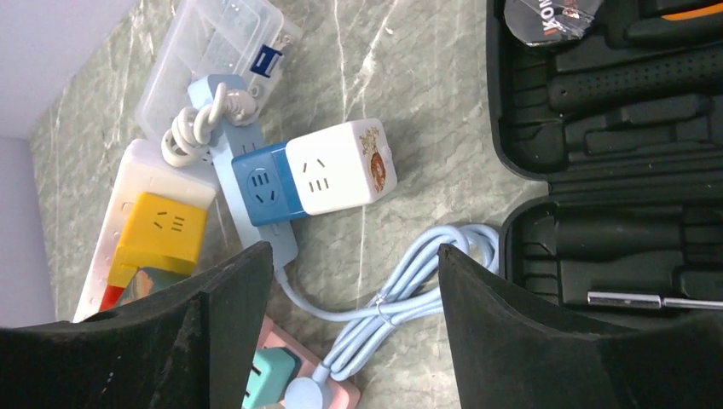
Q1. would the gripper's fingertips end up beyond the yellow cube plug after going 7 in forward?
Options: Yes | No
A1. Yes

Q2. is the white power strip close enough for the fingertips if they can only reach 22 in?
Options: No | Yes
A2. Yes

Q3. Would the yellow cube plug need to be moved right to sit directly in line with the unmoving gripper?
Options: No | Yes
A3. Yes

